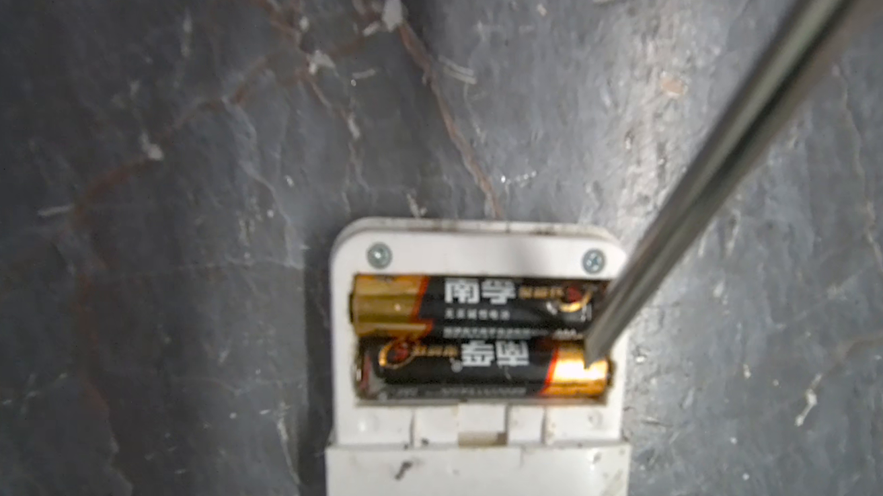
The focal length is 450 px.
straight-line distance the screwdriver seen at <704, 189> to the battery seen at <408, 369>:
5 cm.
